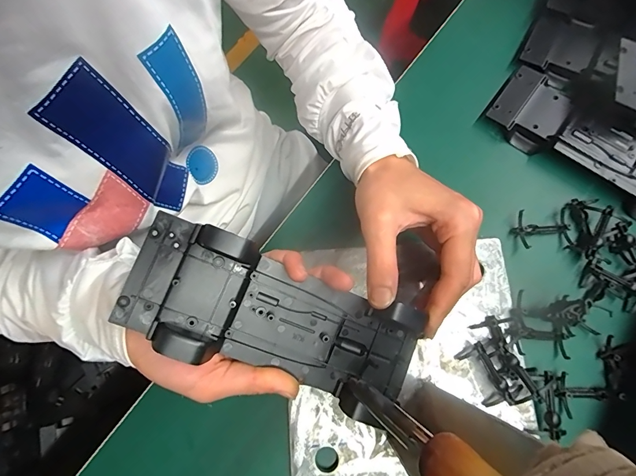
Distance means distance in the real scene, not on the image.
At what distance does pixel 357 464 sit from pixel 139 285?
212 mm

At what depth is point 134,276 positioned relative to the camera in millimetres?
214

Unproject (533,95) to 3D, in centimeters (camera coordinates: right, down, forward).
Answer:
(21.4, -14.2, 36.0)

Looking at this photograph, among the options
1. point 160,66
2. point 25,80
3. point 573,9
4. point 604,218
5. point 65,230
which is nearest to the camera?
point 25,80

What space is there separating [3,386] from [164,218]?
0.758 metres

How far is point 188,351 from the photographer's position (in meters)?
0.211

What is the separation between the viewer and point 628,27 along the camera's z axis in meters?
0.352

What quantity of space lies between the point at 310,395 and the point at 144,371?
0.134 metres

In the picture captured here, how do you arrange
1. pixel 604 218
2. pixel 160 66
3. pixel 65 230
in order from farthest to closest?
pixel 604 218 → pixel 65 230 → pixel 160 66

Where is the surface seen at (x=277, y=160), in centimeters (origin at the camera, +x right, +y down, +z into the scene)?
(-5.5, -10.4, 48.9)

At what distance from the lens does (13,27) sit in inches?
6.92

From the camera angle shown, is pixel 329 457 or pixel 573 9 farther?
pixel 573 9

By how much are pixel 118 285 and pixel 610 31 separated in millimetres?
502

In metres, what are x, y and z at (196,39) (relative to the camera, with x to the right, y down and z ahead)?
(-0.085, -0.139, 0.252)

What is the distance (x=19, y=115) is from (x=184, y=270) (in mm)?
123

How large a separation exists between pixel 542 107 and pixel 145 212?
0.381 metres

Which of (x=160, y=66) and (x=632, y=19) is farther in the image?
(x=632, y=19)

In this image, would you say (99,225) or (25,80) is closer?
(25,80)

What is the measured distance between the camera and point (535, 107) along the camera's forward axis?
0.356 m

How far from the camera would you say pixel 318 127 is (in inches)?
14.02

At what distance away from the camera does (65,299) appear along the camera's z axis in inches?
9.80

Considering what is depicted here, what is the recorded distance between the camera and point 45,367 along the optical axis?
75.5 centimetres

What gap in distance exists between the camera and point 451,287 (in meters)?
0.242
